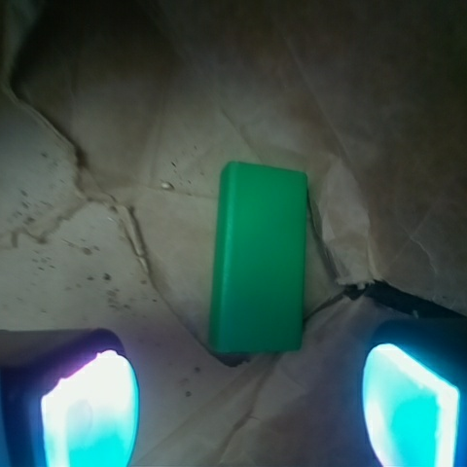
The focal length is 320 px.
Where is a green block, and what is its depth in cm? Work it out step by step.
Location: (257, 306)
Edges: (254, 351), (264, 166)
Apparent size = sqrt((264 - 254)^2 + (351 - 166)^2) = 185 px
Real size ≈ 6.9 cm
Depth = focal length * real size / apparent size = 320 * 6.9 / 185 = 11.9 cm
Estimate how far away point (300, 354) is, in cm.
12.7
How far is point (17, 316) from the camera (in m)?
0.109
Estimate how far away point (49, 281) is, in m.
0.113
